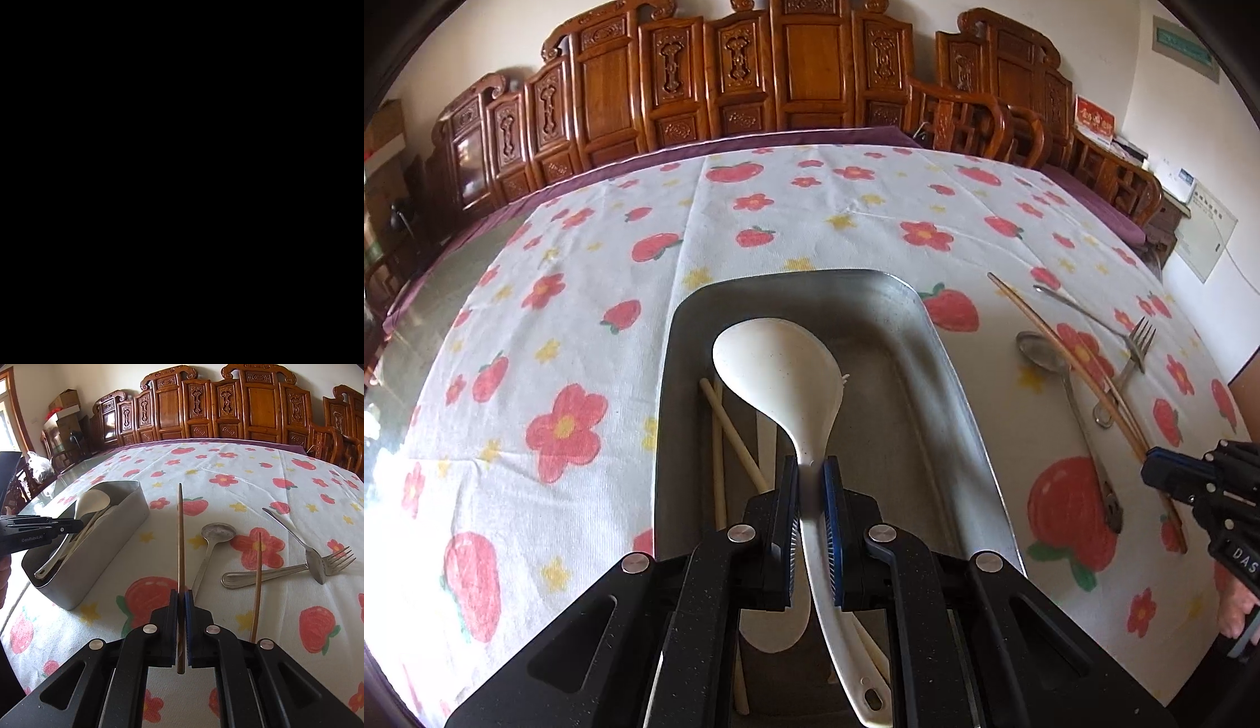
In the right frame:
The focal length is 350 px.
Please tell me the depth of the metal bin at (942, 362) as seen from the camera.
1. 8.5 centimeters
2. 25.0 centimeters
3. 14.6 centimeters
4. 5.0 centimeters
3

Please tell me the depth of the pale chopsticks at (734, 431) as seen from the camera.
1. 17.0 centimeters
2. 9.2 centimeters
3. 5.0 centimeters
1

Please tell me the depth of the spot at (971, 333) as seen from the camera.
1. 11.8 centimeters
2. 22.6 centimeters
2

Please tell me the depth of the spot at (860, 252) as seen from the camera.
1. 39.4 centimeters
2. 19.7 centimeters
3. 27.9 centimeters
3

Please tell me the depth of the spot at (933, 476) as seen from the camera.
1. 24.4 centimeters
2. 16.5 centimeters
2

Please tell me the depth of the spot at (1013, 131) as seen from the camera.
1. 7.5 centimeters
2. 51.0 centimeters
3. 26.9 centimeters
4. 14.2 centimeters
2

